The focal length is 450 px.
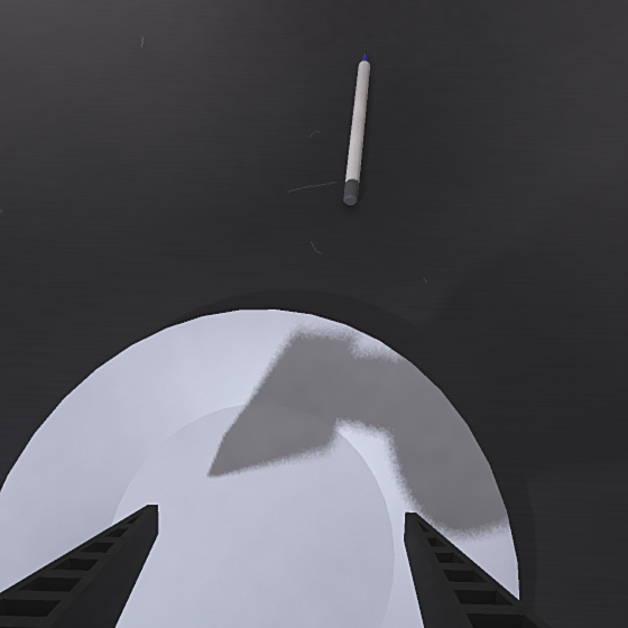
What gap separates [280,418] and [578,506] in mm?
122

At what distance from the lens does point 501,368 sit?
0.205m

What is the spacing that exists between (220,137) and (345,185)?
0.089m

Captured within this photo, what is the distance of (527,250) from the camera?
0.236 m

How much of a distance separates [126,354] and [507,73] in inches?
11.94

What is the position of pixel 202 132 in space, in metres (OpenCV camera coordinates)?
(-0.069, -0.113, 0.280)

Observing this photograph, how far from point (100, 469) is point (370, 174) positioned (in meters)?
0.203

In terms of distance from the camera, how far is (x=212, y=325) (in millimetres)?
200

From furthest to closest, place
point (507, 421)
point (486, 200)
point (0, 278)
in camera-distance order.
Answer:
point (486, 200)
point (0, 278)
point (507, 421)

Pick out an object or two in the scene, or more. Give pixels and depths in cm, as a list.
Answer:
- plate (258, 476): 17.8 cm
- pen (357, 134): 26.8 cm

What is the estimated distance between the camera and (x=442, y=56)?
31.8 centimetres

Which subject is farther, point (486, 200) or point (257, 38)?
point (257, 38)

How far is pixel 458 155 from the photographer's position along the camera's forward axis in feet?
0.887

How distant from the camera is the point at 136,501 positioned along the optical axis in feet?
0.571

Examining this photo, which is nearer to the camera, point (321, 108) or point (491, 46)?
point (321, 108)

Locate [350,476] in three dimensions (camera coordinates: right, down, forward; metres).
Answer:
(0.014, 0.064, 0.178)

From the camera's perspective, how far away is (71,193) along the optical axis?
25.6 cm

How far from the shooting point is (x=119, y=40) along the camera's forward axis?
32.7 cm
